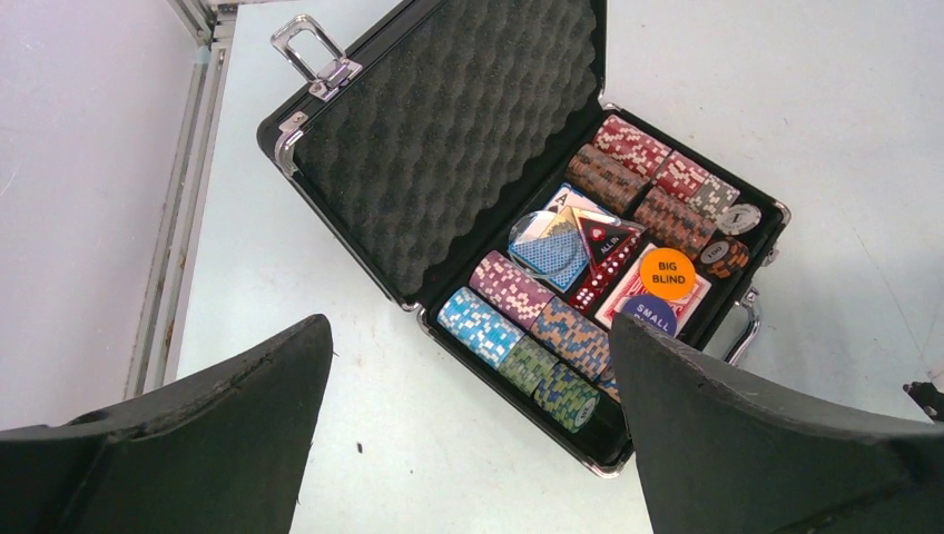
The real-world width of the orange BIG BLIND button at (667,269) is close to 2 inches.
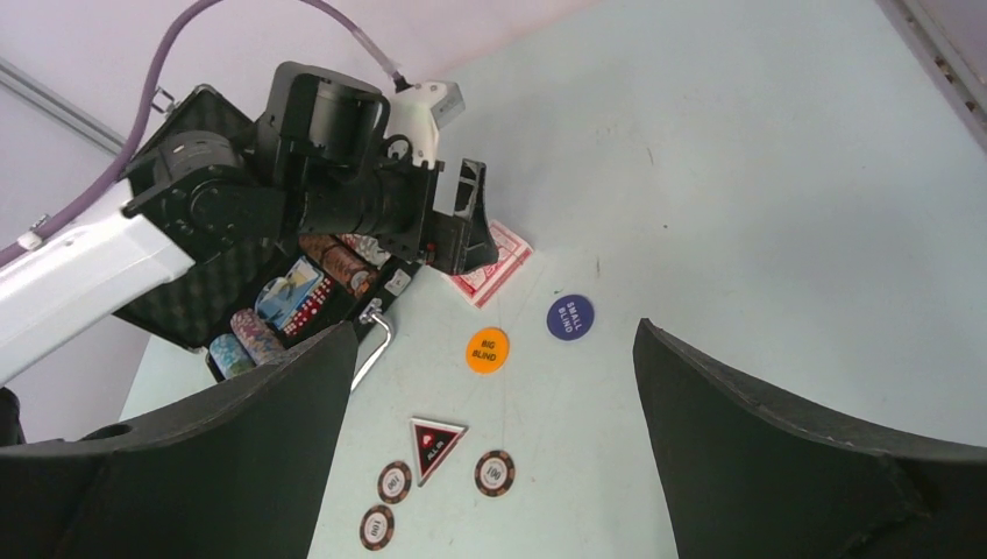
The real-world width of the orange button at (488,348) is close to 2 inches.
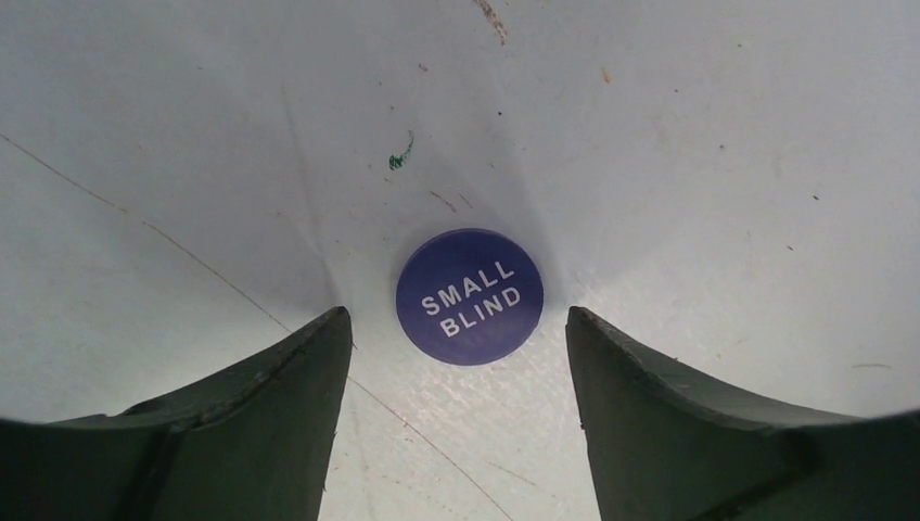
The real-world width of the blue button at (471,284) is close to 2 inches.
